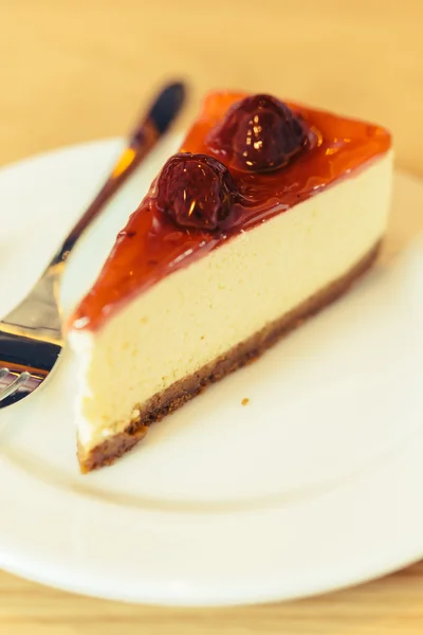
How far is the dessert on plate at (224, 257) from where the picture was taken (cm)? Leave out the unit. 26.0
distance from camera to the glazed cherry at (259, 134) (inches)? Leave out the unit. 10.5
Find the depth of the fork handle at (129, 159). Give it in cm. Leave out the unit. 32.9
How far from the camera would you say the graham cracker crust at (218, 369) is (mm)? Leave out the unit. 275
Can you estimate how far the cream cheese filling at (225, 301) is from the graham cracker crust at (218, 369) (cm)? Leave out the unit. 1.9
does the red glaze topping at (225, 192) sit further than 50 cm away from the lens no
